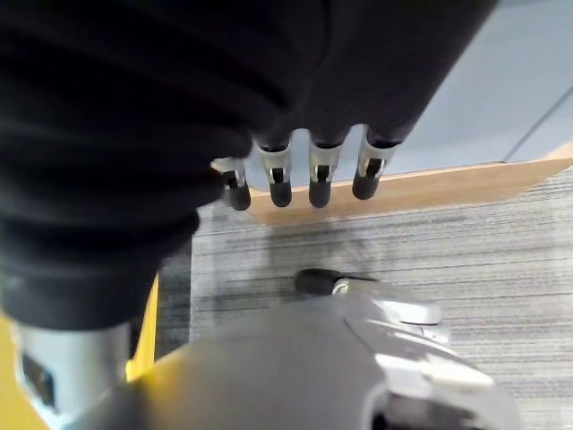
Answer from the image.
Q1. At what distance from the camera does the point at column 354, row 382 appear?
A1. That's 139 mm.

Q2. For this image, determine the depth of the point at column 238, row 276.
A2. About 647 mm from the camera.

Q3. Which is farther from the spot the photo was taken from, the point at column 352, row 121 or the point at column 503, row 131?
A3. The point at column 503, row 131 is the farther one.

Q4. Tell which is farther away: the point at column 530, row 328 or the point at column 390, row 373.
A4. The point at column 530, row 328 lies farther out.

Q5. Can you tell how far the point at column 298, row 109 is from the camera?
A5. Looks like 83 mm.

